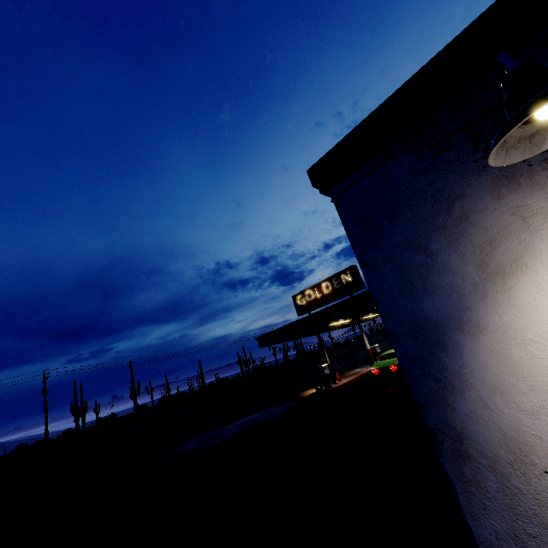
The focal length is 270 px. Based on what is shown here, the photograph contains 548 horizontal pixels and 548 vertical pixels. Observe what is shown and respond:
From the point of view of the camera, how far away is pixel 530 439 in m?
1.46

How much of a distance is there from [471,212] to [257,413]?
759 inches

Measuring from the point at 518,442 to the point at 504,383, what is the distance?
12.2 inches

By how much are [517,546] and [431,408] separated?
737mm

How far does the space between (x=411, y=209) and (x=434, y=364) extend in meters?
1.05

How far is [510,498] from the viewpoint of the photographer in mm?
1518

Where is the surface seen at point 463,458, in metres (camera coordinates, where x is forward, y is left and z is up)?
(1.67, -1.16, -1.13)

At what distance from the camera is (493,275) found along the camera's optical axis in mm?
1583

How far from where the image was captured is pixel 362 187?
7.11ft

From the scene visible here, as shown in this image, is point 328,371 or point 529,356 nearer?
point 529,356

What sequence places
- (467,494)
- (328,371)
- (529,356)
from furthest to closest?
(328,371)
(467,494)
(529,356)

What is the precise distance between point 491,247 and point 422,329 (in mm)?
642

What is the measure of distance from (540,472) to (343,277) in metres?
15.9

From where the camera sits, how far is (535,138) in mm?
1215

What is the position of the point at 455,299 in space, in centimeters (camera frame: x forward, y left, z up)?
(172, -113, -16)

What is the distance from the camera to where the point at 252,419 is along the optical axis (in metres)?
16.5

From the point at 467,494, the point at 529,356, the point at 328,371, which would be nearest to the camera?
the point at 529,356

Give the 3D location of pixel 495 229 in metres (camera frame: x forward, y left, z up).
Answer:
(1.58, -1.28, 0.25)

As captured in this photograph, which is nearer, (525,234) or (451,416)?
(525,234)

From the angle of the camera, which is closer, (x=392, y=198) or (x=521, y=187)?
(x=521, y=187)

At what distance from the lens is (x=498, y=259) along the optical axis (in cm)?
157

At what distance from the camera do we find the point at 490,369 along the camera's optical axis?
159cm

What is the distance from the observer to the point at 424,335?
1838 mm
